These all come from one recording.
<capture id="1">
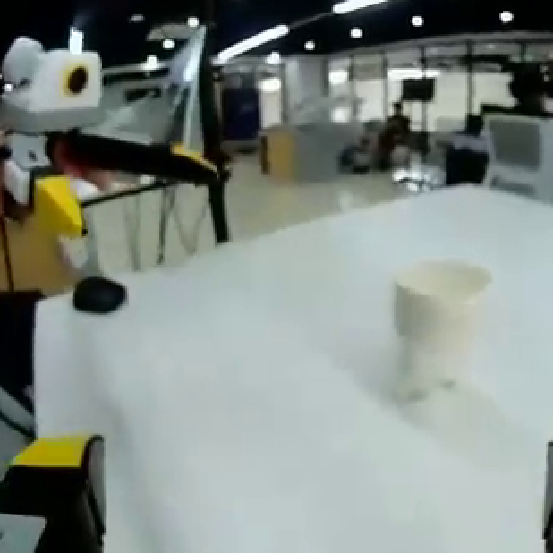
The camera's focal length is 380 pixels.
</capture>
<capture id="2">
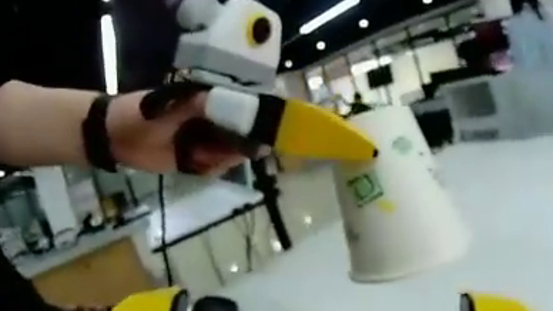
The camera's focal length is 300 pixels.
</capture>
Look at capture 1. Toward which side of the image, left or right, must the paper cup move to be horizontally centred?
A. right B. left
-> B
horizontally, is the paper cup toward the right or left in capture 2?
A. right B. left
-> A
